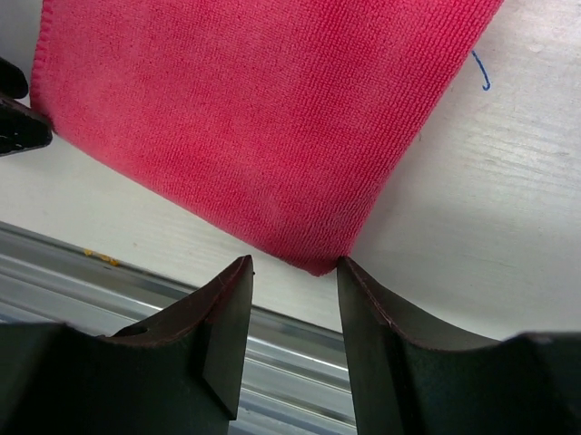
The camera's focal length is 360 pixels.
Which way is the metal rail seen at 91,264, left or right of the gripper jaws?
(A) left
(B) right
(A) left
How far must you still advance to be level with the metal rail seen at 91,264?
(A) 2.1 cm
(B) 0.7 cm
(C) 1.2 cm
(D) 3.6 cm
(D) 3.6 cm
